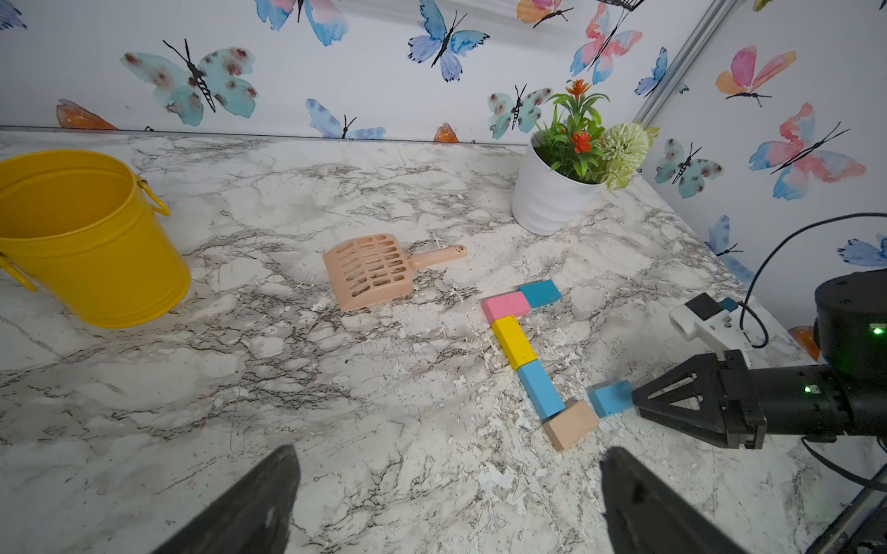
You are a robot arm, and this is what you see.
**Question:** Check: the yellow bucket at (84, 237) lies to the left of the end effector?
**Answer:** yes

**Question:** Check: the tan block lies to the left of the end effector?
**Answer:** no

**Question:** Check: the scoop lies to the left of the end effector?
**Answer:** yes

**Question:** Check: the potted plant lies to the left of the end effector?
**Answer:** no

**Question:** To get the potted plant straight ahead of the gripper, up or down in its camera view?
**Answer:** up

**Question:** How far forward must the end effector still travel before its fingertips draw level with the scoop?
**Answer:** 0.278 metres

